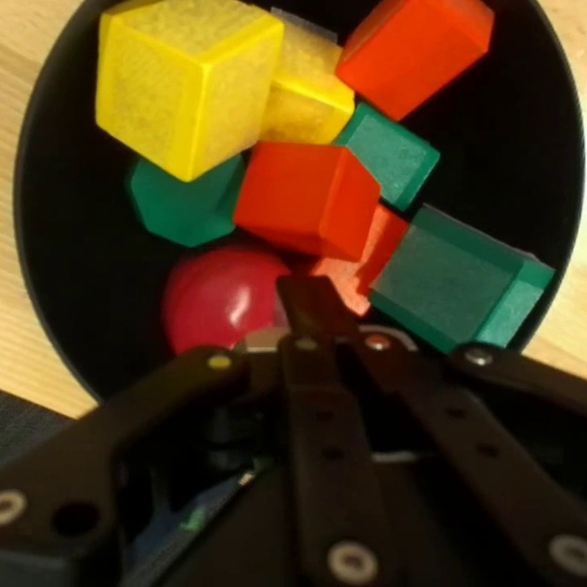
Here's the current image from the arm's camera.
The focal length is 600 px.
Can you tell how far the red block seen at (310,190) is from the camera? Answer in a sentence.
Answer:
It's 17.3 cm away.
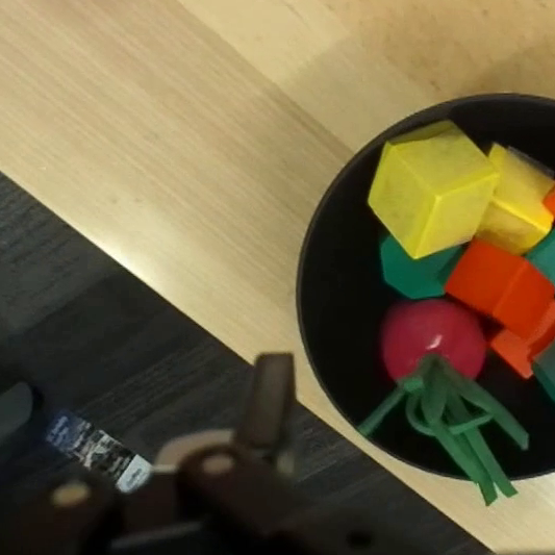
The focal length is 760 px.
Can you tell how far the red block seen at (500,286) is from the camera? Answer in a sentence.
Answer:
It's 33.8 cm away.
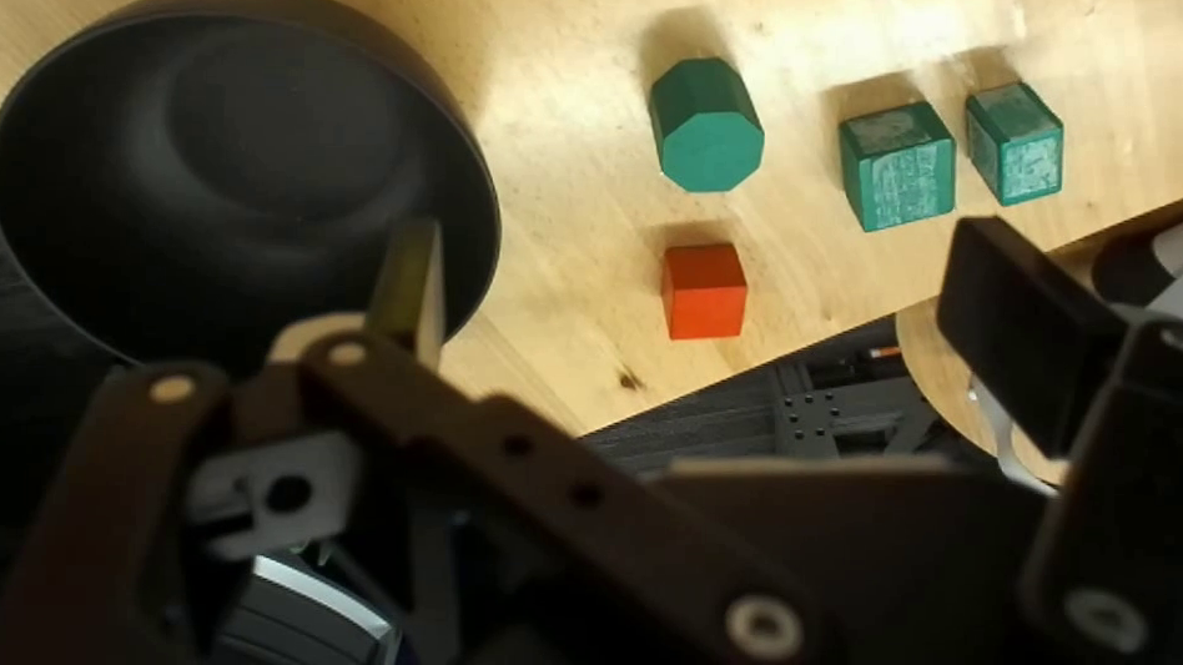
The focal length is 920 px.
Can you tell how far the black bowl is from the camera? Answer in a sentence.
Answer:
It's 36.0 cm away.
